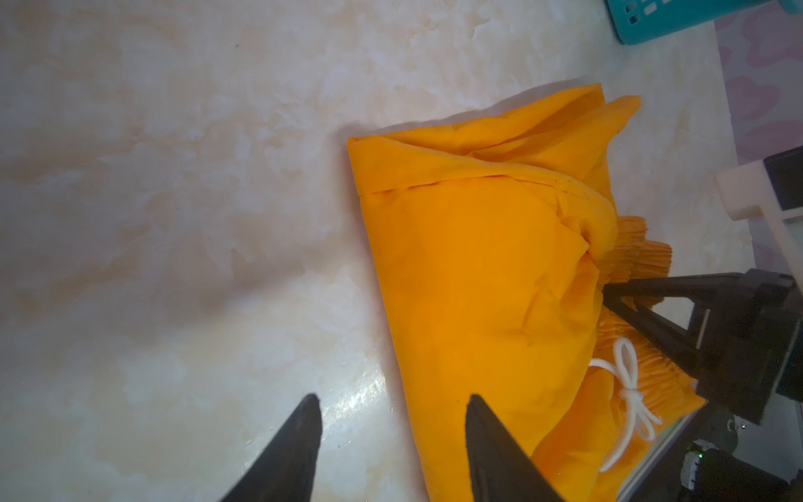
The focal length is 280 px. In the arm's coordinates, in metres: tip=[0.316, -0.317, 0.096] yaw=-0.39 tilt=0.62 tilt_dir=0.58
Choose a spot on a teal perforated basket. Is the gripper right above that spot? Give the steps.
Teal perforated basket: at (645, 19)
Where the gripper would land: (338, 342)
Error right in the image ≈ 0.266 m
Error up in the image ≈ 0.248 m
Image right, in the arm's axes = (cos(yaw), sin(yaw)) = (cos(-0.39), sin(-0.39)) = (0.925, -0.380)
Image up, in the arm's axes = (-sin(yaw), cos(yaw)) = (0.380, 0.925)
Move = error right · image right + error up · image up = 0.266 · (0.925, -0.380) + 0.248 · (0.380, 0.925) = (0.340, 0.128) m
New position = tip + move = (0.316, -0.317) + (0.340, 0.128) = (0.656, -0.189) m
Distance to move = √(0.340² + 0.128²) = 0.363 m
Lined up (within 0.02 m)? 0.363 ≥ 0.02, so no
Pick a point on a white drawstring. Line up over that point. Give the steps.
White drawstring: at (625, 370)
Where the gripper would land: (338, 342)
Error right in the image ≈ 0.234 m
Error up in the image ≈ -0.039 m
Image right, in the arm's axes = (cos(yaw), sin(yaw)) = (cos(-0.39), sin(-0.39)) = (0.925, -0.380)
Image up, in the arm's axes = (-sin(yaw), cos(yaw)) = (0.380, 0.925)
Move = error right · image right + error up · image up = 0.234 · (0.925, -0.380) + (-0.039) · (0.380, 0.925) = (0.202, -0.125) m
New position = tip + move = (0.316, -0.317) + (0.202, -0.125) = (0.518, -0.442) m
Distance to move = √(0.202² + (-0.125)²) = 0.238 m
Lined up already (within 0.02 m)? 0.238 ≥ 0.02, so no
